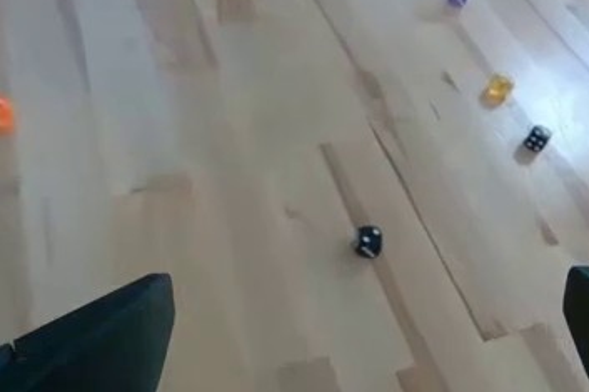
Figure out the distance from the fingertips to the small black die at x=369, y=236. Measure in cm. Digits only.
20.5
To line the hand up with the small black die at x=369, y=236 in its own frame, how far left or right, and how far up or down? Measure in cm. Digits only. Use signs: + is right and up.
(1.2, -6.9)
